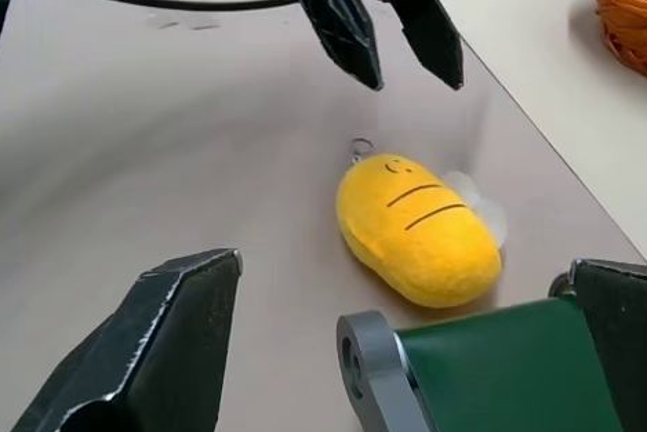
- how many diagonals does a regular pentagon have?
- a pentagon has five diagonals.
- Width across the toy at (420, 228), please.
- approx. 2.4 inches
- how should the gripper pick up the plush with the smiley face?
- close gently around the middle of its body, since it looks soft and could squish.
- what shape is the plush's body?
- a rounded, chubby oval
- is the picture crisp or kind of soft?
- it's a bit soft, with fine details looking slightly smeared.
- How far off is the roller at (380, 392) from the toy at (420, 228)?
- approx. 4.1 inches
